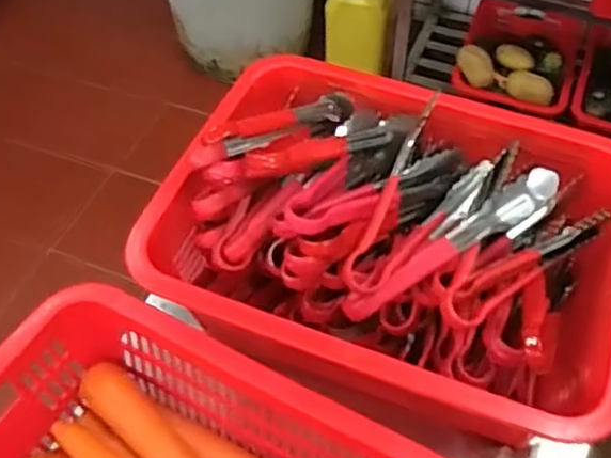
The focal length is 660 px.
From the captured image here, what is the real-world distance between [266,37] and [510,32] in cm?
70.3

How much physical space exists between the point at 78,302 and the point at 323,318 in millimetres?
235

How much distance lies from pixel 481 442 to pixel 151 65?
1.97 m

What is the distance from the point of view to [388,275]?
616 mm

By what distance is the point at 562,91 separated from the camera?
168.5 centimetres

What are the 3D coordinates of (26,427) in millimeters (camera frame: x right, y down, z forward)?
(-266, 187, 671)

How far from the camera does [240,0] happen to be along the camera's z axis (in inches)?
72.73

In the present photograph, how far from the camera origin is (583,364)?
0.65 m

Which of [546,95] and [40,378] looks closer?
[40,378]

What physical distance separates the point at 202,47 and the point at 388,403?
1.49 meters

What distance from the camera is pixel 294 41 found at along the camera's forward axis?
196.4cm

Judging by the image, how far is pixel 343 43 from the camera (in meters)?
1.78

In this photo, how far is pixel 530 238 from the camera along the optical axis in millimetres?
679

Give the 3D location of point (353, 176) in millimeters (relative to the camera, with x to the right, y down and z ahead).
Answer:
(54, -60, 742)

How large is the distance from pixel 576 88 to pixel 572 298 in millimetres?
1131

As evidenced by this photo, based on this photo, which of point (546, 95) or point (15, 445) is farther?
point (546, 95)

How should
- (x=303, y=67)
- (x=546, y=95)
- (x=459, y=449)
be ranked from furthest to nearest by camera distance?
1. (x=546, y=95)
2. (x=303, y=67)
3. (x=459, y=449)

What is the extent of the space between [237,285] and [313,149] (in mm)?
191

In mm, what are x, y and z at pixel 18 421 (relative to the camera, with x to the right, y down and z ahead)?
(-268, 178, 660)

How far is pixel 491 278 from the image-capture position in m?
0.64

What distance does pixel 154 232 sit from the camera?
667 mm

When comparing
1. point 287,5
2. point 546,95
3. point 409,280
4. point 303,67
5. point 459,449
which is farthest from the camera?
point 287,5

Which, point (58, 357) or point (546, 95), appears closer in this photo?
point (58, 357)
